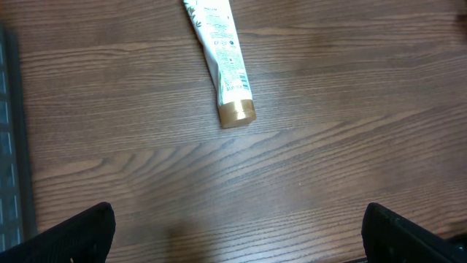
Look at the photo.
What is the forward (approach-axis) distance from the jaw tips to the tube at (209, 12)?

0.300 meters.

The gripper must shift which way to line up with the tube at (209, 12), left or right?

Left.

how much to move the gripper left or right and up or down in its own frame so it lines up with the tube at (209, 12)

Left: 0.035 meters, then up: 0.078 meters.

